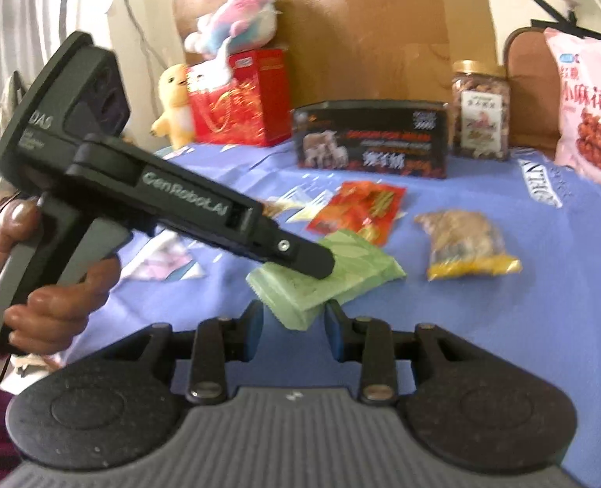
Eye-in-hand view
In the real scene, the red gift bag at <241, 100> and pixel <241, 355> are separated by 21 in, point to point.
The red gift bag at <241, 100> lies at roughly 20 in from the camera.
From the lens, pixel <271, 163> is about 16 in away.
